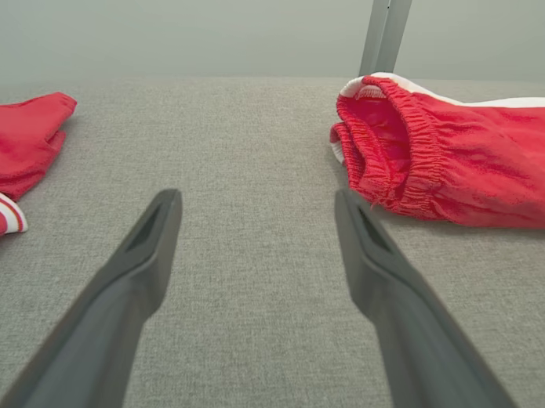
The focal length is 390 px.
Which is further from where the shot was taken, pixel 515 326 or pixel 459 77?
pixel 459 77

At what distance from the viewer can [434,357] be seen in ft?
0.22

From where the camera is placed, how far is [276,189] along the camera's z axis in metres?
0.27

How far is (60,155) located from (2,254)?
4.07 inches

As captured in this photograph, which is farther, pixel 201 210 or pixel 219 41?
pixel 219 41

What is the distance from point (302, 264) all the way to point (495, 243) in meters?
0.13

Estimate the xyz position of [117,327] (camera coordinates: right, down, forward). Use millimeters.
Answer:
(-27, 22, 67)

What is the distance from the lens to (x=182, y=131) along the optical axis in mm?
329

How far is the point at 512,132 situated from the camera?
33.4cm

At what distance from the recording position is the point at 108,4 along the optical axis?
0.64 metres

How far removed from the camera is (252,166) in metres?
0.29

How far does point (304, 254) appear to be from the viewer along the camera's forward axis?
23.4 centimetres

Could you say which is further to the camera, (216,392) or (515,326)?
(515,326)

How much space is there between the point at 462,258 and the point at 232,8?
24.06 inches

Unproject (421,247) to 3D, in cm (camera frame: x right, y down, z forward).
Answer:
(9.1, 2.7, 24.4)

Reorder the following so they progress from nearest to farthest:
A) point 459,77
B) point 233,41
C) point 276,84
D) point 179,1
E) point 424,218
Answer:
point 424,218 < point 276,84 < point 179,1 < point 233,41 < point 459,77

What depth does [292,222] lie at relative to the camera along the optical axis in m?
0.25

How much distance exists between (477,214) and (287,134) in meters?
0.16

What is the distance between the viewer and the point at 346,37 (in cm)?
73.8

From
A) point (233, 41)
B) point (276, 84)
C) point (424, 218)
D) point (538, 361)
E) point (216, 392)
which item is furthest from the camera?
point (233, 41)

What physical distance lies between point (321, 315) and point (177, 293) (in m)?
0.08

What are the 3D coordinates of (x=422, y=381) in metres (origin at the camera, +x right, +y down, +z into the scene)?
(0.024, 0.029, 0.064)

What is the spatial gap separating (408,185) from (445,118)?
0.06 meters
